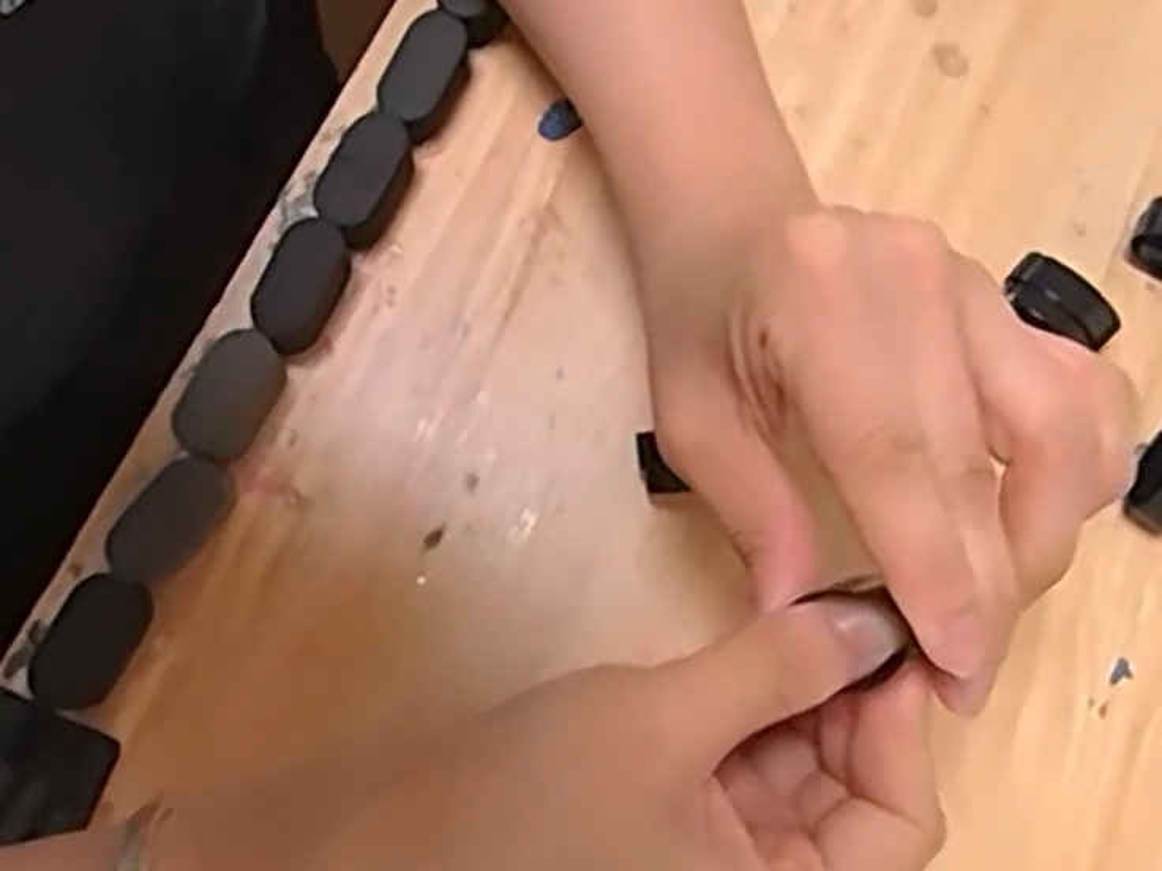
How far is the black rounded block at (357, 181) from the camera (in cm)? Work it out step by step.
Opposite edges: (400, 121), (340, 230)
Real size ~ 3.7 cm
Apparent size = sqrt((400 - 340)**2 + (230 - 121)**2) = 124 px
Focal length ~ 1210 px
Depth = focal length * real size / apparent size = 1210 * 3.7 / 124 = 36.1 cm
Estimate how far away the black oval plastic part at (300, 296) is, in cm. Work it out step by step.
Opposite edges: (334, 224), (273, 345)
Real size ~ 3.9 cm
Apparent size = sqrt((334 - 273)**2 + (345 - 224)**2) = 136 px
Depth = focal length * real size / apparent size = 1210 * 3.9 / 136 = 34.7 cm
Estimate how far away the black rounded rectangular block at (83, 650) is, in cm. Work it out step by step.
Opposite edges: (130, 580), (49, 707)
Real size ~ 4.1 cm
Apparent size = sqrt((130 - 49)**2 + (707 - 580)**2) = 151 px
Depth = focal length * real size / apparent size = 1210 * 4.1 / 151 = 32.9 cm
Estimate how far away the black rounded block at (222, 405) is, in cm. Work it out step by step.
Opposite edges: (263, 335), (194, 456)
Real size ~ 3.9 cm
Apparent size = sqrt((263 - 194)**2 + (456 - 335)**2) = 139 px
Depth = focal length * real size / apparent size = 1210 * 3.9 / 139 = 33.9 cm
